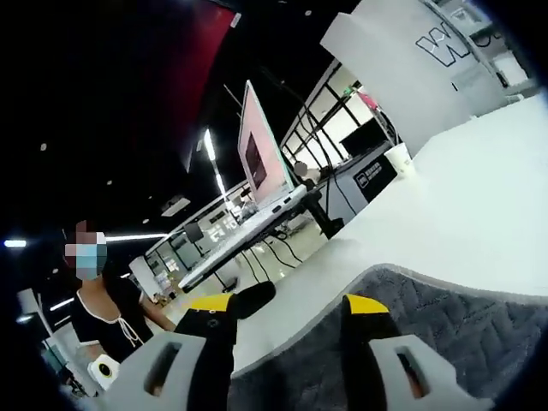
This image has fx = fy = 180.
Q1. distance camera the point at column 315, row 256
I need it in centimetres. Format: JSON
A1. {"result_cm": 35.9}

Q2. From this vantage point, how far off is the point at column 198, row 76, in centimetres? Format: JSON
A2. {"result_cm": 27.9}

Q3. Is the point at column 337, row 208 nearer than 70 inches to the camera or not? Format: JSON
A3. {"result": false}

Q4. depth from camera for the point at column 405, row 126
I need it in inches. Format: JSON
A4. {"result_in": 67.4}

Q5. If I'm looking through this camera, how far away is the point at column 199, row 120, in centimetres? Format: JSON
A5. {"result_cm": 39.0}

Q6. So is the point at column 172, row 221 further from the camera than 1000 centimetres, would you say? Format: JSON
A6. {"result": false}

